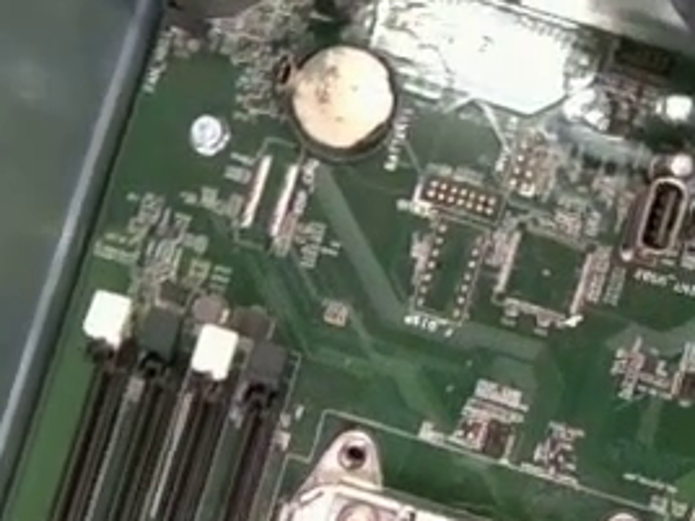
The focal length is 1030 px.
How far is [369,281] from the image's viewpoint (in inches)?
8.12

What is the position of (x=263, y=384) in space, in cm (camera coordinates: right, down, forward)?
(-1.5, 2.3, 18.9)

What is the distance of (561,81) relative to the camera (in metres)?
0.21

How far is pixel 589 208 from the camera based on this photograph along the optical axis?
0.675 ft

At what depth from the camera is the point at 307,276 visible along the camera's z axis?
207 mm

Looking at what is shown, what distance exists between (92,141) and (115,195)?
1.2 cm

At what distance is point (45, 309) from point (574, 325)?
0.339 feet

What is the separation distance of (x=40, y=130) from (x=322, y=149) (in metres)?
0.05

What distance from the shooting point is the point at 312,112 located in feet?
0.67

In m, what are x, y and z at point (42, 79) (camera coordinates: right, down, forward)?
(-0.050, -0.030, 0.176)

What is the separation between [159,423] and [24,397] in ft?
0.09

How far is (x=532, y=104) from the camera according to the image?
0.21 metres

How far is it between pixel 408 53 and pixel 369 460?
82mm

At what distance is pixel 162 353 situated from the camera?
0.627 ft

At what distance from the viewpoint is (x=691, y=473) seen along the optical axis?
199 mm

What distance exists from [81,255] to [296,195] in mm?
45

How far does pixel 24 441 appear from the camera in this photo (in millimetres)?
207

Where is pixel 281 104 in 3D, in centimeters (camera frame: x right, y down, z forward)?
(-1.3, -3.0, 20.8)
